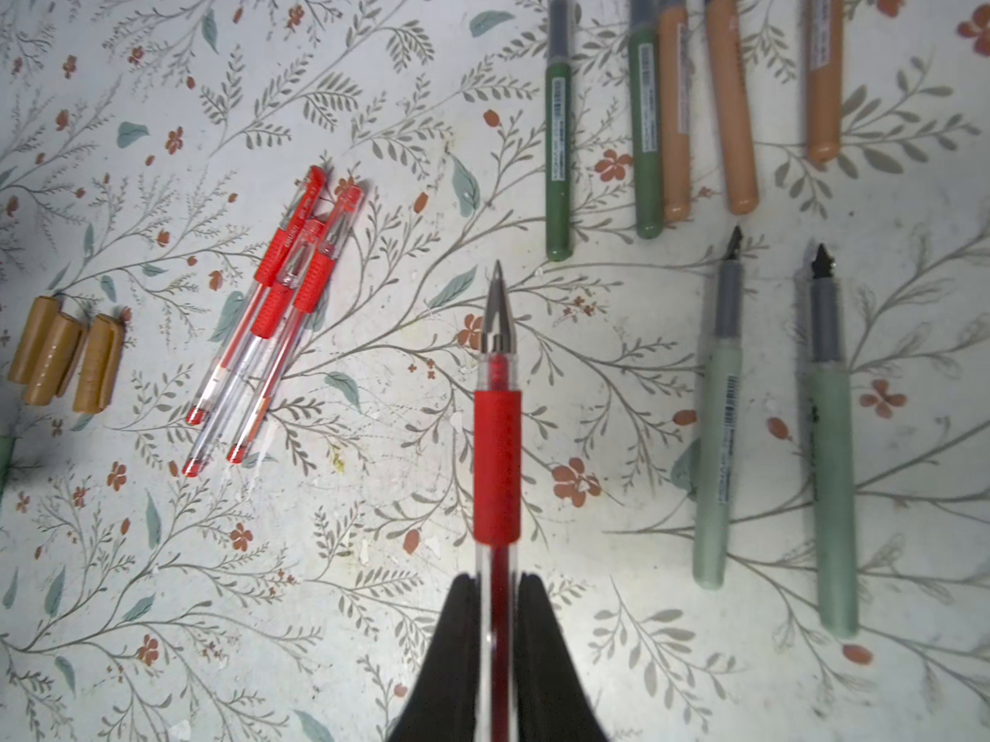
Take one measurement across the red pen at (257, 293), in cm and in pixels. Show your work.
Real size: about 14.9 cm
Edge pixels: (192, 424), (320, 168)
Size in the image = sqrt((320 - 192)^2 + (424 - 168)^2) = 286 px
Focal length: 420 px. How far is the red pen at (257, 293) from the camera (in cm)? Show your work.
Distance from the camera = focal length * real size / size in the image = 420 * 14.9 / 286 = 21.9 cm
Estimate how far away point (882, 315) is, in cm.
14.5
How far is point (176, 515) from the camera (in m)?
0.236
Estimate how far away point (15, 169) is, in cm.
32.0
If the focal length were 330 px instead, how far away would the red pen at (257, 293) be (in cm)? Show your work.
Distance from the camera = focal length * real size / size in the image = 330 * 14.9 / 286 = 17.2 cm
